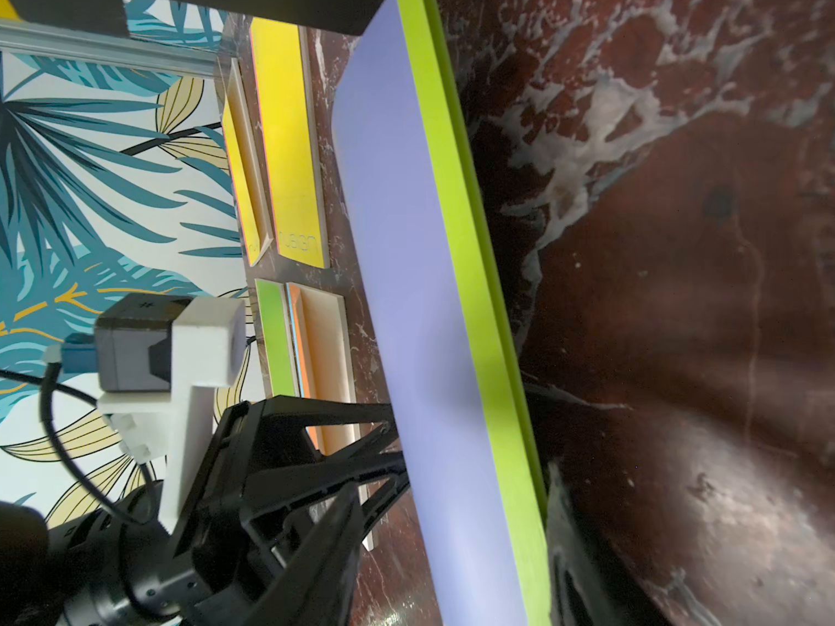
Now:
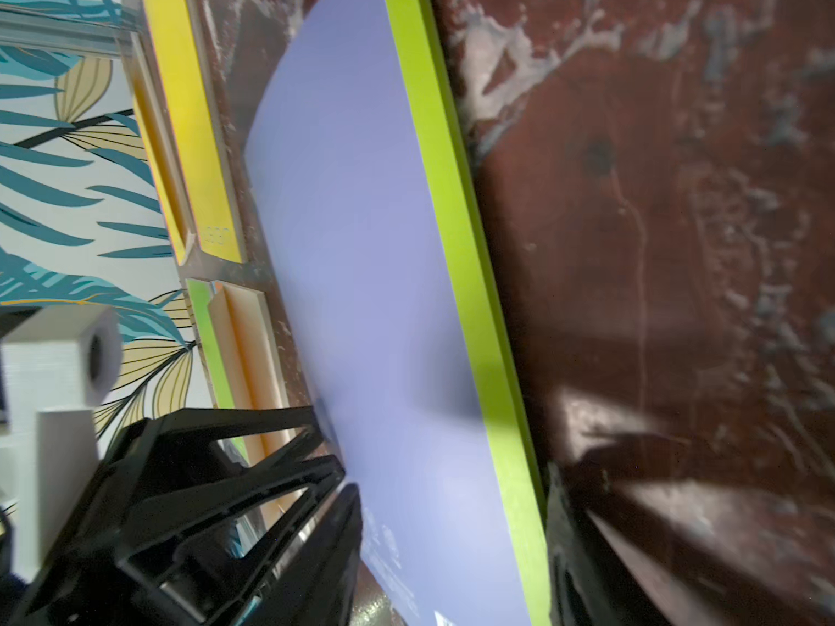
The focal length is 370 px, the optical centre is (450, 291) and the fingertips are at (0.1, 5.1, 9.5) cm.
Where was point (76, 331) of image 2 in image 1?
[226, 320]
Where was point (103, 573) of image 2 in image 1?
[227, 531]
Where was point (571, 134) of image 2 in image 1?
[694, 181]
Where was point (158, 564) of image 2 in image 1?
[269, 530]
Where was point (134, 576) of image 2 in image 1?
[253, 537]
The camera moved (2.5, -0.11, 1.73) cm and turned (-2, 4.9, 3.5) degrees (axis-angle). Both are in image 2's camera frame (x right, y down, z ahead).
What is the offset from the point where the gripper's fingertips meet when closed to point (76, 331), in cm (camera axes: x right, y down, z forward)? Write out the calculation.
Match in image 1: (226, 320)
Lens distortion: small
Corrected for the turn = (226, 320) rotated by (2, -4.9, -3.5) degrees = (183, 324)
Parallax in x = 183 - 76 = 107 px
Pixels from centre = 183 - 450 = -267 px
Depth = (focal length · move right - pixels from centre · move ahead) / parallax = (370 · 2.5 - (-267) · 1.73) / 107 = (925 - (-461.91)) / 107 = 1386.91 / 107 = 13.0 cm
Right of the camera = (x - centre x) · depth / focal length = (76 - 450) · 13.0 / 370 = -13.1 cm
Down from the camera = (y - centre y) · depth / focal length = (331 - 291) · 13.0 / 370 = 1.4 cm
Offset = (right, down, depth) - fingertips = (-13.1, 1.4, 13.0) - (0.1, 5.1, 9.5) = (-13.2, -3.7, 3.5) cm
Would the fingertips close on that exact spot? no
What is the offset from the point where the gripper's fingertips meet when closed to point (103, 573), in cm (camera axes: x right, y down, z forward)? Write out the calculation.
Match in image 1: (227, 531)
Lens distortion: small
Corrected for the turn = (227, 531) rotated by (2, -4.9, -3.5) degrees = (203, 540)
Parallax in x = 203 - 103 = 100 px
Pixels from centre = 203 - 450 = -247 px
Depth = (focal length · move right - pixels from centre · move ahead) / parallax = (370 · 2.5 - (-247) · 1.73) / 100 = (925 - (-427.31)) / 100 = 1352.31 / 100 = 13.5 cm
Right of the camera ≈ -12.7 cm
Down from the camera ≈ 9.7 cm
Offset = (right, down, depth) - fingertips = (-12.7, 9.7, 13.5) - (0.1, 5.1, 9.5) = (-12.8, 4.6, 4.0) cm
Would the fingertips close on that exact spot? no
